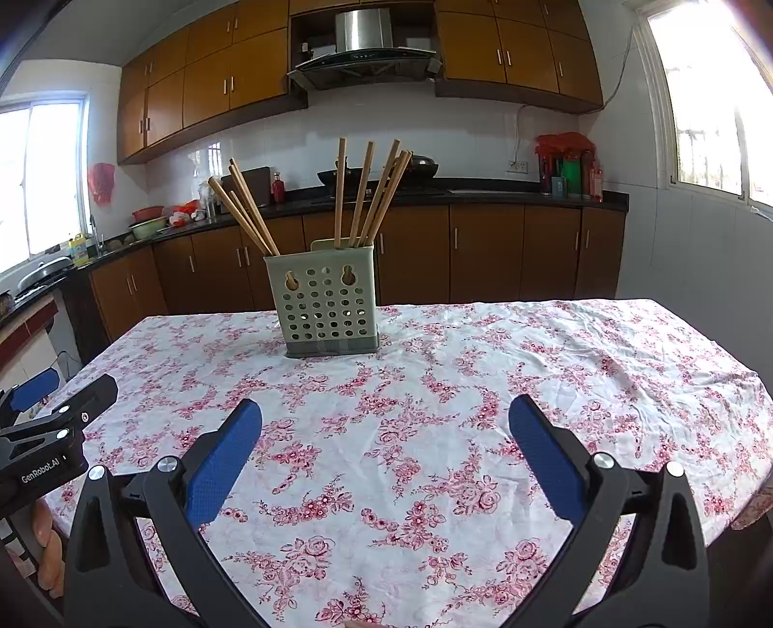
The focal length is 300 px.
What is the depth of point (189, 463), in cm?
6.7
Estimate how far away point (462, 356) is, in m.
0.38
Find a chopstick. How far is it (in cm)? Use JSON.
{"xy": [352, 230], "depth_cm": 32.4}
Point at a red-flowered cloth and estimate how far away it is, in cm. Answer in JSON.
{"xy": [385, 498], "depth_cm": 19.9}
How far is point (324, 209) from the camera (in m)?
1.45
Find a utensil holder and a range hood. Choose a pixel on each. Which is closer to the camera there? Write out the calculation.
Utensil holder: at (328, 315), depth: about 37.5 cm
Range hood: at (350, 60), depth: about 119.8 cm
Comparison: 37.5 < 119.8
Closer: utensil holder
